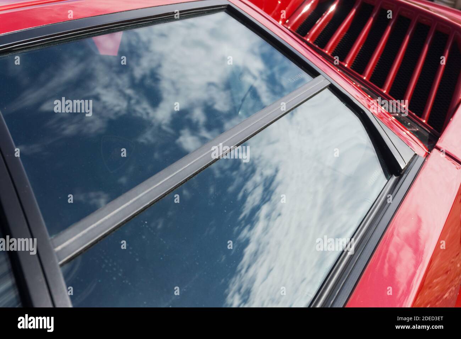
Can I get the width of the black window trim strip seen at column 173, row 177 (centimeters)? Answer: roughly 3.5 cm
